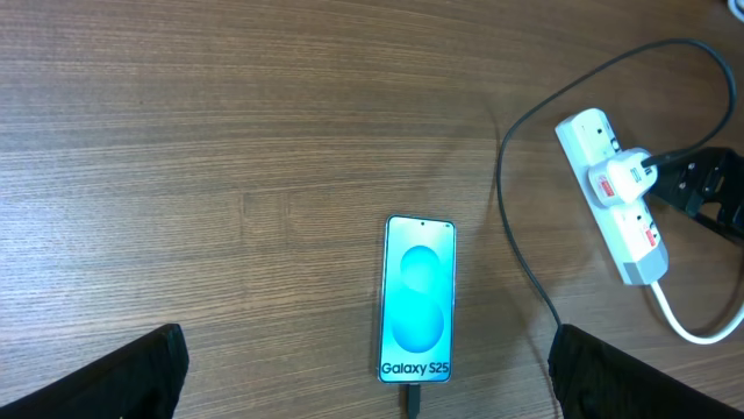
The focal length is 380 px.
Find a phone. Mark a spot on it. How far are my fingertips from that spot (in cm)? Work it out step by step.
Where the fingertips would meet: at (369, 344), depth ≈ 9.5 cm
Phone: at (416, 321), depth ≈ 33.7 cm
Ahead = object depth − fingertip depth = 33.7 − 9.5 = 24.2 cm
Right of the fingertips ≈ 4.0 cm
Down from the fingertips ≈ 6.5 cm
Straight-line distance = √(ahead² + right² + down²) = √(24.2² + 4.0² + 6.5²) = 25.4 cm
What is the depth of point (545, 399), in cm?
38.0
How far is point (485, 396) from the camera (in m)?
0.358
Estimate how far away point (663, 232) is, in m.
0.470
